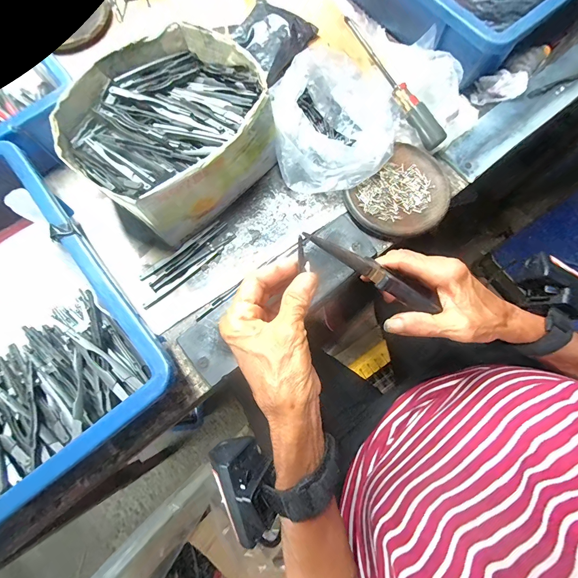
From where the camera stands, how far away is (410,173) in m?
0.35

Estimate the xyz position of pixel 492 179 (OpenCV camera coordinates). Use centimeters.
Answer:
(67.3, -36.0, 103.2)

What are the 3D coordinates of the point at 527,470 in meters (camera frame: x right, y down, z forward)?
(0.164, 0.125, 0.215)

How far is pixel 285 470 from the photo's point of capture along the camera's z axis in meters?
0.20

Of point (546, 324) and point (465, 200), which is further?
point (465, 200)

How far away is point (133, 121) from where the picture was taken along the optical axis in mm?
289

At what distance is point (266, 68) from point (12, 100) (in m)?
0.30

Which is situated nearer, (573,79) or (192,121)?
(192,121)

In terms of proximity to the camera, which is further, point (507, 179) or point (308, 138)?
point (507, 179)

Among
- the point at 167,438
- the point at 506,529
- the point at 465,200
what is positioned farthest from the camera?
the point at 465,200

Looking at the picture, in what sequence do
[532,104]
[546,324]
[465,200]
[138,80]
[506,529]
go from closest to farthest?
[506,529] < [546,324] < [138,80] < [532,104] < [465,200]

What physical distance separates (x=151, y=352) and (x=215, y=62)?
0.945 ft

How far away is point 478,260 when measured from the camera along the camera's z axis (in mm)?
984

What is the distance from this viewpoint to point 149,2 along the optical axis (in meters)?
0.44

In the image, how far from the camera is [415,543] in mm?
224

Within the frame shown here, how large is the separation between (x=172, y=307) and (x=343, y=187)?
0.22 meters

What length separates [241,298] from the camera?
8.79 inches

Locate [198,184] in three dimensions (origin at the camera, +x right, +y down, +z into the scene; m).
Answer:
(-0.081, -0.093, 0.279)

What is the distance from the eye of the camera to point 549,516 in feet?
0.60

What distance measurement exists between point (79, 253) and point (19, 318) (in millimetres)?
127

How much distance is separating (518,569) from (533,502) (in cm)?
4.1

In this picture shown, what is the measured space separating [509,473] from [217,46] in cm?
43.5

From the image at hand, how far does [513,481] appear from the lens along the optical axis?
21.6 cm
